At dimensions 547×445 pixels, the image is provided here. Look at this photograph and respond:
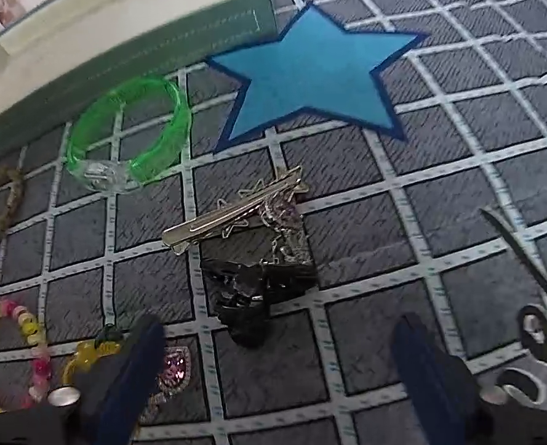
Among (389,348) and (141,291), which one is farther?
(141,291)

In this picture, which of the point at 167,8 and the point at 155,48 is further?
the point at 167,8

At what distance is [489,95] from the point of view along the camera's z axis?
0.160 metres

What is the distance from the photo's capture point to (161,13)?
26.3 cm

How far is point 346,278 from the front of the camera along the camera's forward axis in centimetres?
13.4

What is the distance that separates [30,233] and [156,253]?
0.092 m

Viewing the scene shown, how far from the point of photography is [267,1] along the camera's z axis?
0.193 m

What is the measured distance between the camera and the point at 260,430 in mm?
115

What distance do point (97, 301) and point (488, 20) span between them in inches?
10.64

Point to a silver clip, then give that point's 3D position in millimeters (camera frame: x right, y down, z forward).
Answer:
[235, 214], at (-15, -3, 150)

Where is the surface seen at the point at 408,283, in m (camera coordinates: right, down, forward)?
(0.048, 0.022, 0.128)

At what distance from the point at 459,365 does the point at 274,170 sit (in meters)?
0.113

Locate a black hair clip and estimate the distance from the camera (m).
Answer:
[258, 288], 0.124 m

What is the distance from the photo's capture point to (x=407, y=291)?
127mm

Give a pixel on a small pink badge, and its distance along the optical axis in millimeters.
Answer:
(174, 369), 131 millimeters

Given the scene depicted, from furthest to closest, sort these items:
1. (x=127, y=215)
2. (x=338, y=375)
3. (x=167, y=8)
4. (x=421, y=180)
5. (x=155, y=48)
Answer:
(x=167, y=8) → (x=155, y=48) → (x=127, y=215) → (x=421, y=180) → (x=338, y=375)

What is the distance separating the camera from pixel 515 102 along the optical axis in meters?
0.154

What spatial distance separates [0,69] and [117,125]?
0.863 feet

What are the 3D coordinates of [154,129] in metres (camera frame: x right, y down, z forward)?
(-0.065, -0.051, 0.196)

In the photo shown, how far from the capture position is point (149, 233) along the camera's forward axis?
163 mm
